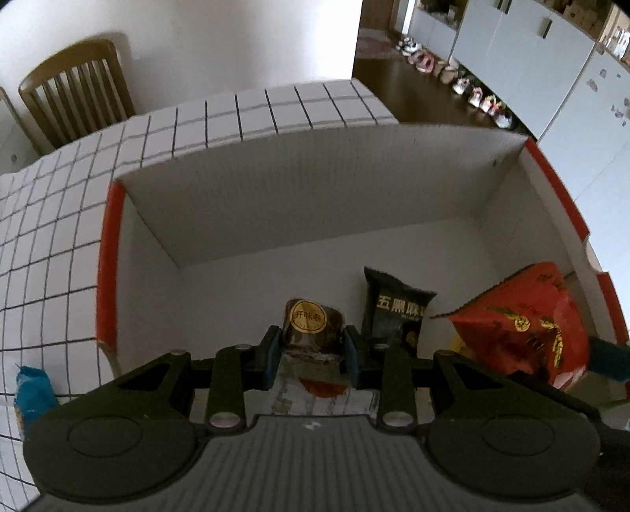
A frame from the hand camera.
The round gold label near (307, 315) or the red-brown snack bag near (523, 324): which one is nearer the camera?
The red-brown snack bag
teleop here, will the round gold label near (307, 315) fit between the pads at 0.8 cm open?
No
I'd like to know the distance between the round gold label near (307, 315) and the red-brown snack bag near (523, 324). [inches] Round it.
4 in
